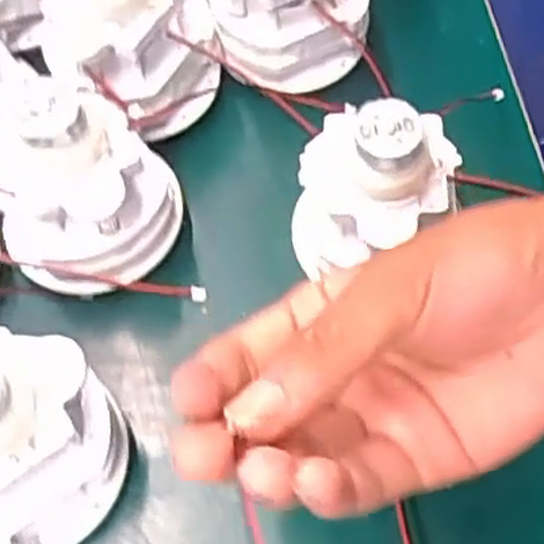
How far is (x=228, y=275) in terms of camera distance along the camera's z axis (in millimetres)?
375

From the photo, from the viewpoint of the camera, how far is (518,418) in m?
0.246

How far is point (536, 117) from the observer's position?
31.46 inches

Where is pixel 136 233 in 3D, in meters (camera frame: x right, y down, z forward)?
(-0.051, -0.015, 0.339)

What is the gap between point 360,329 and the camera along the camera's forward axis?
0.225 m

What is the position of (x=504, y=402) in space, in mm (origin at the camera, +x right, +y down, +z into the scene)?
(67, 38, 245)

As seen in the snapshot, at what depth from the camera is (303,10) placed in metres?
0.371

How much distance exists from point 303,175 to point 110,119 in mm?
77

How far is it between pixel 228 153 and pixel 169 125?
1.10 inches

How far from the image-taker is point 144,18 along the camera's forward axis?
35.3 centimetres

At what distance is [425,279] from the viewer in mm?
228

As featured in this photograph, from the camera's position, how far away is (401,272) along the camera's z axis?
9.10 inches

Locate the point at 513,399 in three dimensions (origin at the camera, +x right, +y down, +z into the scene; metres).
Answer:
(0.070, 0.037, 0.245)

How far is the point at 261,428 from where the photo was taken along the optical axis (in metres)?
0.212
